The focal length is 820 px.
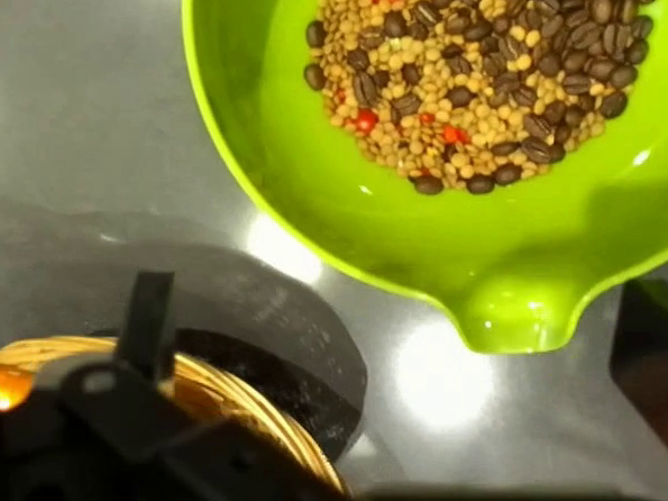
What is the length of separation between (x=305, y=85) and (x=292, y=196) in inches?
2.20

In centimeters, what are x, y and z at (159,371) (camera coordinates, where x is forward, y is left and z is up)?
(12.5, 2.7, -1.9)

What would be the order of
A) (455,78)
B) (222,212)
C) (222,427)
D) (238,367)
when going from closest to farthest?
(222,427), (455,78), (222,212), (238,367)

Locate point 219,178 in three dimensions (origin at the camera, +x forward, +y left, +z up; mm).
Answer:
(368, 52, 33)

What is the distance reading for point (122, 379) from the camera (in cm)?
11.3

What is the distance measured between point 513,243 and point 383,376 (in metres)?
0.110

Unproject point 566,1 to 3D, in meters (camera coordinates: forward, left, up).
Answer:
(0.310, -0.085, 0.092)

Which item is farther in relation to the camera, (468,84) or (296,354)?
(296,354)

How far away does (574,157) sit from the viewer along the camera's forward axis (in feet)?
1.062

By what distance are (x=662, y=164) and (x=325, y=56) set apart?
12.9 cm

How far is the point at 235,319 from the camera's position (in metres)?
0.392

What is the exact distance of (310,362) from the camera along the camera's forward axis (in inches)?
15.53

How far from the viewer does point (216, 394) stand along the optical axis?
0.343 metres

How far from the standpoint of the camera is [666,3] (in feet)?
1.004

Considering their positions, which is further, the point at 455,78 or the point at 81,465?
the point at 455,78

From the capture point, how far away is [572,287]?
0.920ft

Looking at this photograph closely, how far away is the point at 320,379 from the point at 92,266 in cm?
12.3

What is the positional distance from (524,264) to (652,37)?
0.097m

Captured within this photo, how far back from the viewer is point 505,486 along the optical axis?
0.406 m

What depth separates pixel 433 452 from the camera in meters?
0.404

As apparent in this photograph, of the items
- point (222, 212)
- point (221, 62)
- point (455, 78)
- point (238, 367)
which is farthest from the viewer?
point (238, 367)

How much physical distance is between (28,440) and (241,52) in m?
0.211

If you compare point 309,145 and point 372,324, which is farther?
point 372,324
